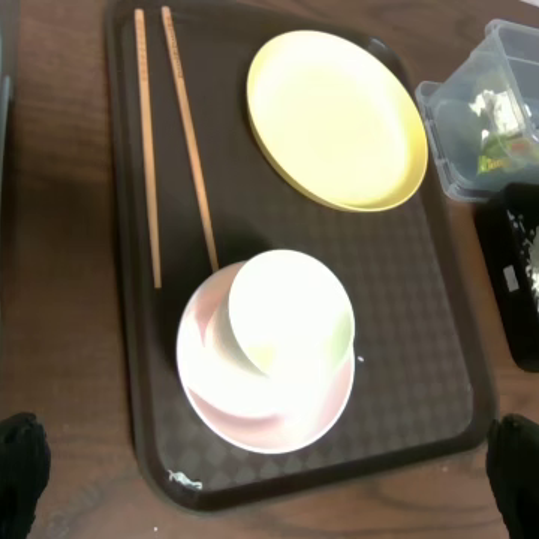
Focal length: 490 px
What offset, measured in the gripper's frame, separates the fingertips from the plate at 336,117? Answer: Should be 2.6 inches right, 0.1 inches up and 15.6 inches forward.
What's the sideways correction so the jaws line up with the wooden chopstick at 205,223? Answer: About 1.7 inches left.
From the tips of the fingers, how far forward along the approach axis is the wooden chopstick at 205,223? Answer: 10.6 inches along the approach axis.
